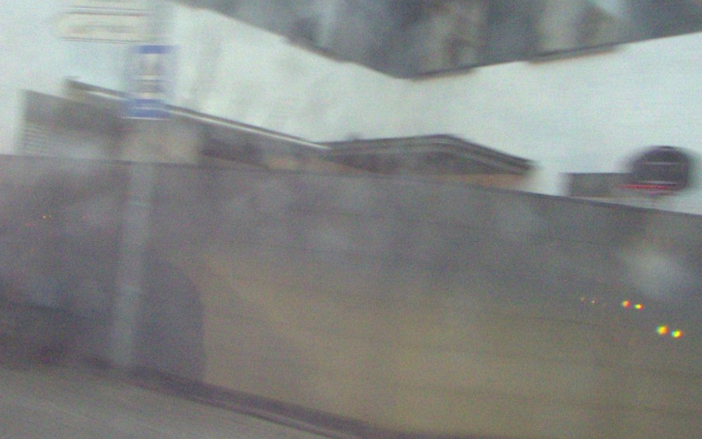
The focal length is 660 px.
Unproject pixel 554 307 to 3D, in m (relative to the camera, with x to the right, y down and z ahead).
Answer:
(1.53, 0.66, 5.29)

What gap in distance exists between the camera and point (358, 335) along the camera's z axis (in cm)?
506

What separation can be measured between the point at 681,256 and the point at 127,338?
14.9 feet

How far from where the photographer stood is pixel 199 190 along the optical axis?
224 inches

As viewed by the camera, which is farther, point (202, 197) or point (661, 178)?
point (661, 178)

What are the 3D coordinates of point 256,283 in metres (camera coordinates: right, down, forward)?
(-0.80, 0.51, 5.39)

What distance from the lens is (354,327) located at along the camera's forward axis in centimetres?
507

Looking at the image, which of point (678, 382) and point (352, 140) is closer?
point (678, 382)

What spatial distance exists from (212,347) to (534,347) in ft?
8.46

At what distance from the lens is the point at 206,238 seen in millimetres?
5603

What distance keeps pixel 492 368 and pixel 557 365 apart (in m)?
0.51

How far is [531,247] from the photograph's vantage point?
17.2 ft

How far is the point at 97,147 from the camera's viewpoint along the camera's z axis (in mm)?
8463

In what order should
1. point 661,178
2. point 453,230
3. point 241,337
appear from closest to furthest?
point 453,230
point 241,337
point 661,178

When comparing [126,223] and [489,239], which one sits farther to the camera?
[126,223]

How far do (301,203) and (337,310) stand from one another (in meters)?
0.88

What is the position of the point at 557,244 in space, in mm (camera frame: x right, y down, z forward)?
(1545, 186, 5285)

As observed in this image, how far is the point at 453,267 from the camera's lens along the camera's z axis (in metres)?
5.08

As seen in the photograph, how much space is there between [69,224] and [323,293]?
2811 mm

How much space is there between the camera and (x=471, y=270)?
16.8 ft

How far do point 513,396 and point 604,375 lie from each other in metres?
0.76

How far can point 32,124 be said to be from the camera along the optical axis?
7.83 meters

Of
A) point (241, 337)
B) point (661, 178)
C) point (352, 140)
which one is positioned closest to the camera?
point (241, 337)
